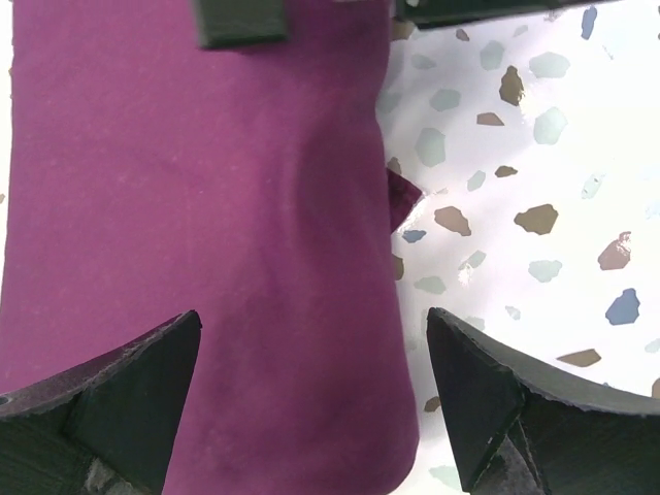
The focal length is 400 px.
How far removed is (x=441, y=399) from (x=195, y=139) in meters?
0.146

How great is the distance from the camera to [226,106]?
17.3 centimetres

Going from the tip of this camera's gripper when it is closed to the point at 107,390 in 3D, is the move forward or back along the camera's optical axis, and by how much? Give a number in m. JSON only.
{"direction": "back", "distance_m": 0.063}

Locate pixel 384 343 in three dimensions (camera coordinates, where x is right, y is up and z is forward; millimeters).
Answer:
(20, -40, 172)

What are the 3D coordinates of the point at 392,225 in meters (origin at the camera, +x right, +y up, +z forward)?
(0.030, 0.014, 0.215)

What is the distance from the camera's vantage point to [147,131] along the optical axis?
0.604 ft

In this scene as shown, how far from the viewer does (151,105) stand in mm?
184

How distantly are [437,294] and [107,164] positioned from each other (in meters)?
0.174

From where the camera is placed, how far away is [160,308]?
0.178 m

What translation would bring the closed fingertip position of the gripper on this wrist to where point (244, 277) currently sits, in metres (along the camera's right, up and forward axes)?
(-0.030, 0.013, 0.020)

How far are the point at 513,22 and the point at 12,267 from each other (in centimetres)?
28.4

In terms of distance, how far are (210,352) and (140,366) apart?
6.9 centimetres

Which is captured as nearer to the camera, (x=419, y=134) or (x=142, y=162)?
(x=142, y=162)

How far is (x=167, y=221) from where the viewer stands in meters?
0.180

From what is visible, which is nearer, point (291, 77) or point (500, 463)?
point (500, 463)

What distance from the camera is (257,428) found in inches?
6.21

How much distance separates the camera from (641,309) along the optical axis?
7.30 inches

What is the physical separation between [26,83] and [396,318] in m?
0.216

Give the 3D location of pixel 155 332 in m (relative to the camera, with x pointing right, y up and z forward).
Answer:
(-0.054, -0.024, 0.120)

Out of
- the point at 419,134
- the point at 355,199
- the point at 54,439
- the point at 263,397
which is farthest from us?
the point at 419,134

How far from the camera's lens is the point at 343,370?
16.2 cm

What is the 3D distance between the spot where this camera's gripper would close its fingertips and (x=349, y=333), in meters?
0.024

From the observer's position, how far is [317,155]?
0.171 meters

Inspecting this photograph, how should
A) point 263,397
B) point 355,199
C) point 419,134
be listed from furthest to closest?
point 419,134 > point 355,199 > point 263,397

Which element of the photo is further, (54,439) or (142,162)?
(142,162)

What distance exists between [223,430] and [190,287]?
0.061 metres

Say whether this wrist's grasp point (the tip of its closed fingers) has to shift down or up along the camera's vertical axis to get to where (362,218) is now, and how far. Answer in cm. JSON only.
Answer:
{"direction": "up", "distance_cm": 3.9}
